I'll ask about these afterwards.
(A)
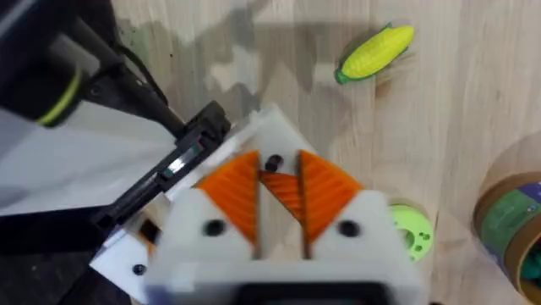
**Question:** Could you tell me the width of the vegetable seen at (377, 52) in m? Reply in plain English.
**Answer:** roughly 0.035m

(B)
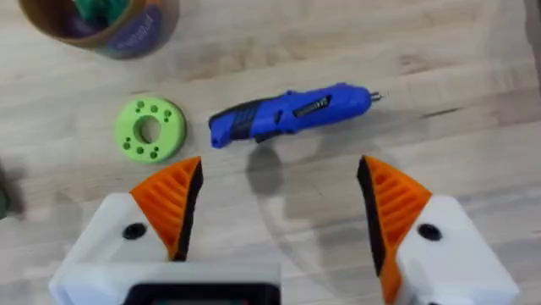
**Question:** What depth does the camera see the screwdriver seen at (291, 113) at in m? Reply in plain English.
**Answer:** It's 0.350m away.

